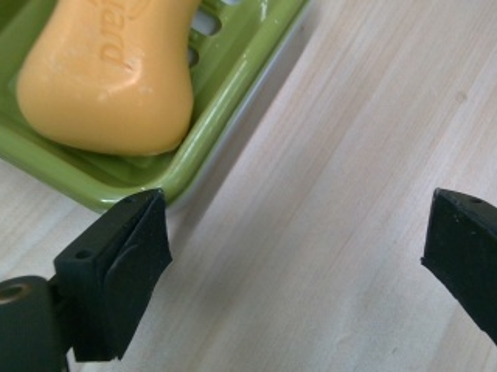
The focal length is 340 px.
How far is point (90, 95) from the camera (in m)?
0.094
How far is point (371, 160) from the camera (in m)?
0.148
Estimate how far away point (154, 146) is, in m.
0.103
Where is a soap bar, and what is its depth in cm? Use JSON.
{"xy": [106, 96], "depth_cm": 9.5}
